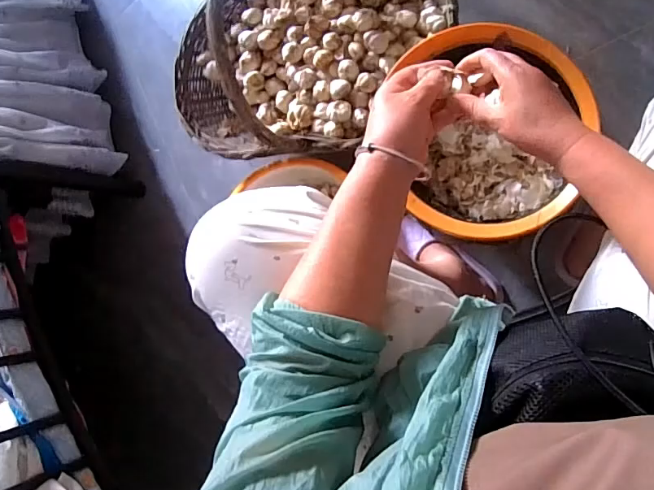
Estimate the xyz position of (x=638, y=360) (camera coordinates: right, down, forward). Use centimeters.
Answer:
(22.7, 7.8, 30.8)

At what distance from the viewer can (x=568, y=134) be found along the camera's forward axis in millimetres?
374

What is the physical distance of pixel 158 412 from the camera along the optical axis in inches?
40.15

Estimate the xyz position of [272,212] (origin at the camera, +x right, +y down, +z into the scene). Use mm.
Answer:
(-53, -32, 480)

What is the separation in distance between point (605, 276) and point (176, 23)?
1.08m

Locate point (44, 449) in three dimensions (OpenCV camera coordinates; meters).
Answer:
(-0.376, 0.238, 0.534)

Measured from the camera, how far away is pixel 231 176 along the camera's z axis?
1.04m

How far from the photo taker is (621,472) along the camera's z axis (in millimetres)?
201

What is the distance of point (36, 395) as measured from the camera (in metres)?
0.58

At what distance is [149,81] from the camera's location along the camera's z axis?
1103 millimetres

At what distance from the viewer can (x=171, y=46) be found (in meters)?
1.08

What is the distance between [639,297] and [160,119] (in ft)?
3.38

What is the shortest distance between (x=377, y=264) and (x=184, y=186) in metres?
0.75

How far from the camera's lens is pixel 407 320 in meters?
0.45

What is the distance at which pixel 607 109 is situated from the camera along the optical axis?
78.3 cm
